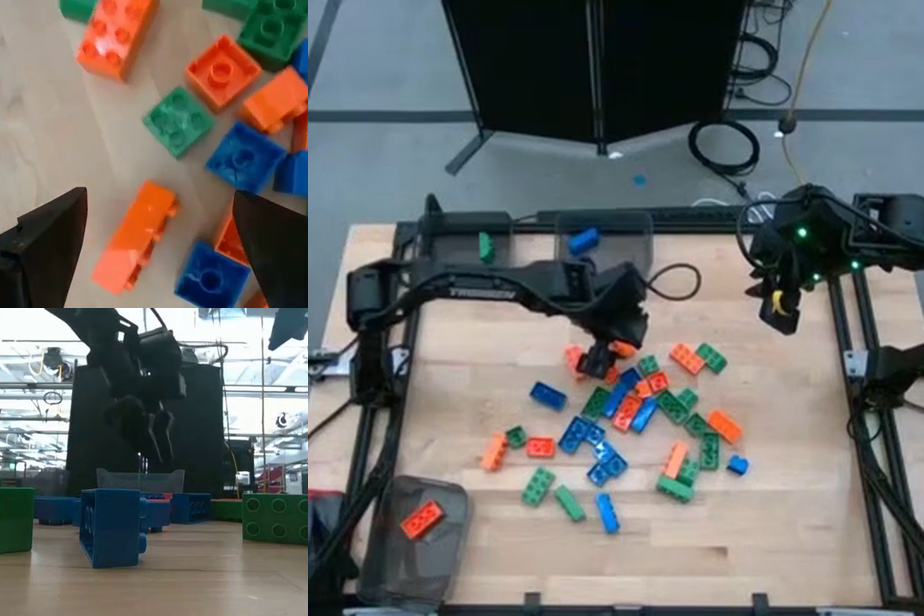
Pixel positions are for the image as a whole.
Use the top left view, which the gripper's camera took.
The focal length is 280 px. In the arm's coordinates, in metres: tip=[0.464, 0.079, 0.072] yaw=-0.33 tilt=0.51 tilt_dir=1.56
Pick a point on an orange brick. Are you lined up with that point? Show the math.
Orange brick: at (135, 236)
Going straight down, the gripper lands at: (172, 200)
Error right in the picture ~ -0.021 m
Error up in the picture ~ -0.020 m
Picture right, in the arm's axes = (cos(yaw), sin(yaw)) = (cos(-0.33), sin(-0.33)) = (0.946, -0.324)
Picture up, in the arm's axes = (-sin(yaw), cos(yaw)) = (0.324, 0.946)
Move = error right * picture right + error up * picture up = -0.021 * (0.946, -0.324) + (-0.020) * (0.324, 0.946) = (-0.026, -0.012) m
Target = tip + move = (0.464, 0.079) + (-0.026, -0.012) = (0.438, 0.067) m
Length of the move = sqrt((-0.026)**2 + (-0.012)**2) = 0.029 m
Lined up (within 0.02 m)? 0.029 >= 0.02, so no
